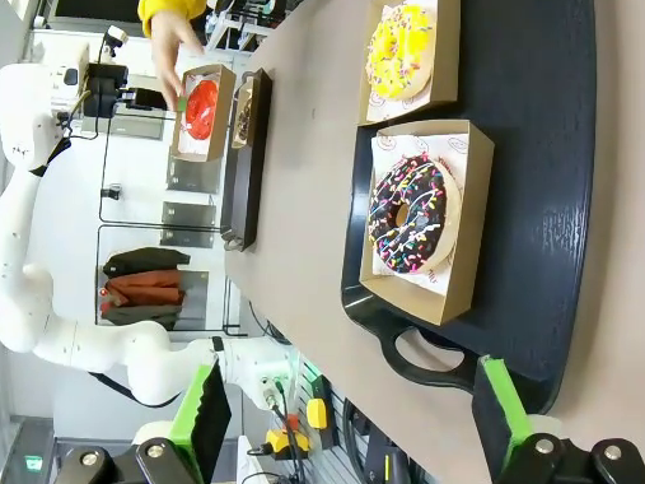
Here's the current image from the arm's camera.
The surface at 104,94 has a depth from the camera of 63 cm.
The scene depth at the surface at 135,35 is 392 cm.
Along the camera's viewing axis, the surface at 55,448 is 372 cm out.
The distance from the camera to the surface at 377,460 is 71 cm.
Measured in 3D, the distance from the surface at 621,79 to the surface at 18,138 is 79 cm.
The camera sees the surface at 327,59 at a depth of 65 cm.
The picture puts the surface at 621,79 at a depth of 22 cm.
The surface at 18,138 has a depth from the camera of 63 cm.
